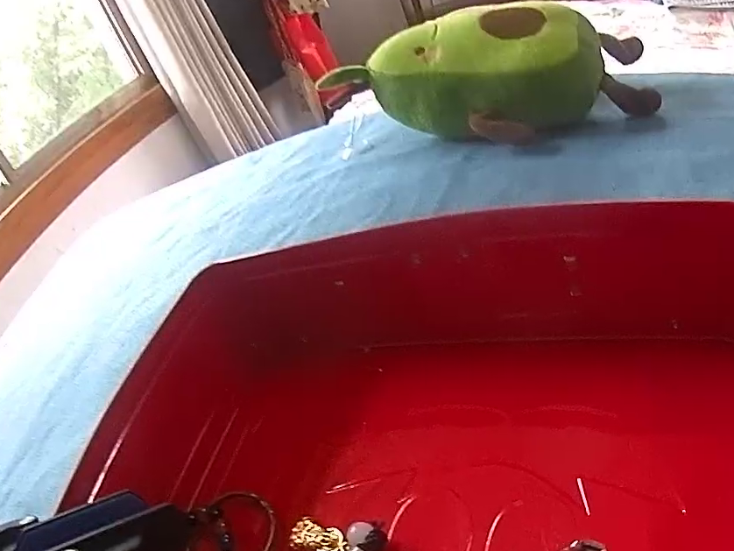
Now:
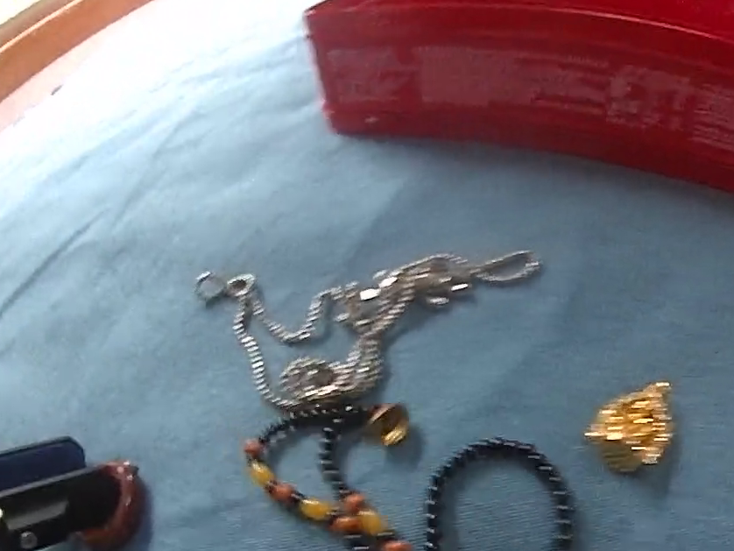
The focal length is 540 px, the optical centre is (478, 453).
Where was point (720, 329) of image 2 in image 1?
out of view
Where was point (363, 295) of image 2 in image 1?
out of view
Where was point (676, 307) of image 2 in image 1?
out of view
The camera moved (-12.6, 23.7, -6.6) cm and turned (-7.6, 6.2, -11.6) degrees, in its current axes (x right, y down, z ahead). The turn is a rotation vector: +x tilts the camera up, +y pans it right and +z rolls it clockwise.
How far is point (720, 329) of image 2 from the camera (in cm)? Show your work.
In image 1: out of view, so can't triangulate
Estimated depth: about 15.5 cm
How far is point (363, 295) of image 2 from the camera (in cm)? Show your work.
In image 1: out of view, so can't triangulate
Estimated depth: about 16.7 cm
